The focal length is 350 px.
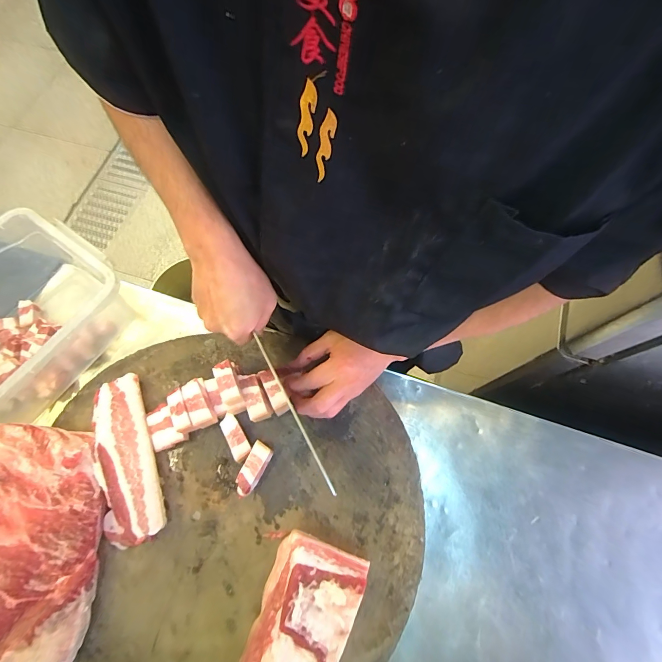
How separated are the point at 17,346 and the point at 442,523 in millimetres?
671

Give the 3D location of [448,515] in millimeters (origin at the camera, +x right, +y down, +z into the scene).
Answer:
(157, 246, 466)

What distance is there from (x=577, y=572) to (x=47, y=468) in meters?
0.631

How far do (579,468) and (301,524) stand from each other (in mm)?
390

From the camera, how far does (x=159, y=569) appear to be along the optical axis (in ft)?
1.267

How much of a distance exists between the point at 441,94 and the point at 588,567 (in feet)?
1.844

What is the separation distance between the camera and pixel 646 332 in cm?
36.0

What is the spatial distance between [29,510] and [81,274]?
413mm

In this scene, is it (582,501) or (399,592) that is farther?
(582,501)

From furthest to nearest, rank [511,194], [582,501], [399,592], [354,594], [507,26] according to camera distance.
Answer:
[582,501]
[399,592]
[354,594]
[511,194]
[507,26]

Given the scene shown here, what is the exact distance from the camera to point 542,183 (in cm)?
20.1

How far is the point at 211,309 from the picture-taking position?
13.57 inches

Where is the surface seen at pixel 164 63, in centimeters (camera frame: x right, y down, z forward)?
(-10.2, -16.4, 21.4)

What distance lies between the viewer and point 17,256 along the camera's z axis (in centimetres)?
54.7

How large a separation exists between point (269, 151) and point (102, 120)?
8.046 ft

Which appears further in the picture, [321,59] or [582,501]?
[582,501]

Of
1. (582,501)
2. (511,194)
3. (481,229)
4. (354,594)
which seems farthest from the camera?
(582,501)

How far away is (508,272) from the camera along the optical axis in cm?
25.4

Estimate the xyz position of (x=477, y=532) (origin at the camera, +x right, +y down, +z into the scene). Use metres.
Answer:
(0.193, 0.265, 0.460)

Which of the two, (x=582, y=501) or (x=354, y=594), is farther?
(x=582, y=501)

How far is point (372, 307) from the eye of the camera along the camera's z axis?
32.9 centimetres

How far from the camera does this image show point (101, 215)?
1.670m

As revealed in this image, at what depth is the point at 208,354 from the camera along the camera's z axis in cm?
47.0
